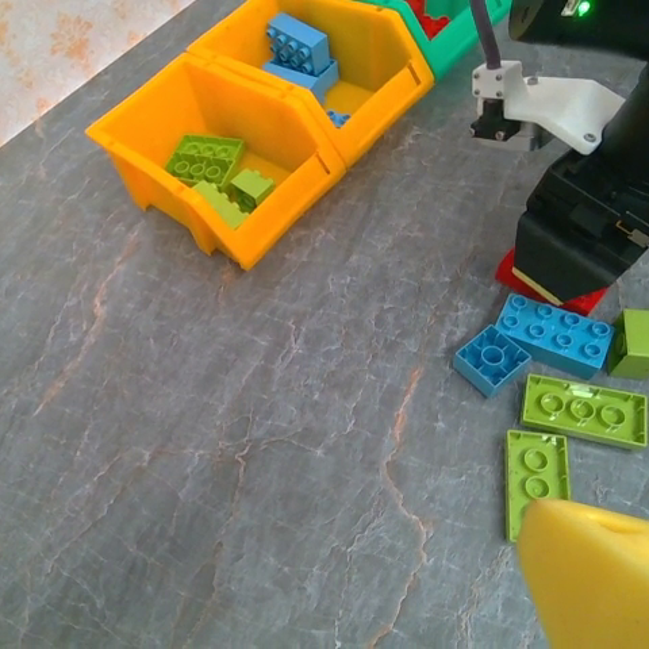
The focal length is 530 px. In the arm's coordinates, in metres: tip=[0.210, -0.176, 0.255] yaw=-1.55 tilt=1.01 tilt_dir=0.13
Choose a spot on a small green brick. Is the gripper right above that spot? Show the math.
Small green brick: at (538, 465)
Spot straight below the gripper: (337, 609)
Gap right in the image ≈ 0.124 m
Gap up in the image ≈ 0.071 m
Image right, in the arm's axes = (cos(yaw), sin(yaw)) = (cos(-1.55), sin(-1.55)) = (0.021, -1.000)
Image up, in the arm's axes = (-sin(yaw), cos(yaw)) = (1.000, 0.021)
Move = gap right · image right + gap up · image up = 0.124 · (0.021, -1.000) + 0.071 · (1.000, 0.021) = (0.074, -0.123) m
New position = tip + move = (0.210, -0.176) + (0.074, -0.123) = (0.284, -0.299) m
Distance to move = √(0.074² + (-0.123)²) = 0.144 m
Lined up (within 0.02 m)? 0.144 ≥ 0.02, so no
